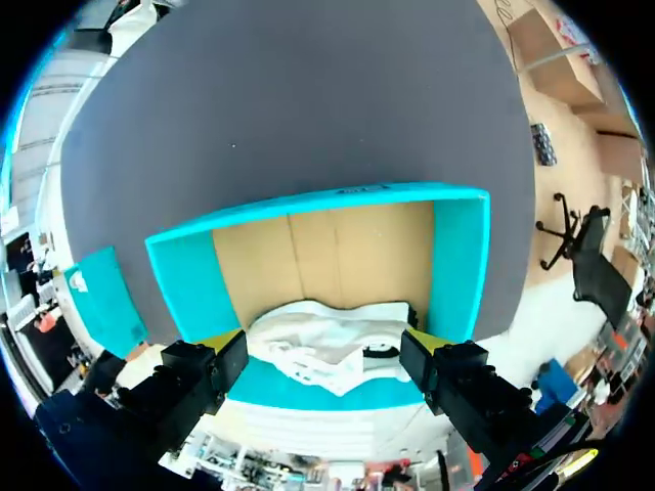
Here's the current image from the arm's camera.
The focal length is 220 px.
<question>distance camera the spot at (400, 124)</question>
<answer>In camera coordinates, the spot at (400, 124) has a depth of 25.3 centimetres.</answer>
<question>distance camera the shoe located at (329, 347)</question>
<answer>In camera coordinates, the shoe located at (329, 347) has a depth of 26.9 centimetres.</answer>
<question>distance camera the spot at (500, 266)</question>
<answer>In camera coordinates, the spot at (500, 266) has a depth of 30.0 centimetres.</answer>
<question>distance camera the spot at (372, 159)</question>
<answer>In camera coordinates, the spot at (372, 159) has a depth of 27.5 centimetres.</answer>
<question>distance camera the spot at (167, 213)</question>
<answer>In camera coordinates, the spot at (167, 213) has a depth of 33.7 centimetres.</answer>
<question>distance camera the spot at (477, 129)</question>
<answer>In camera coordinates, the spot at (477, 129) has a depth of 23.4 centimetres.</answer>
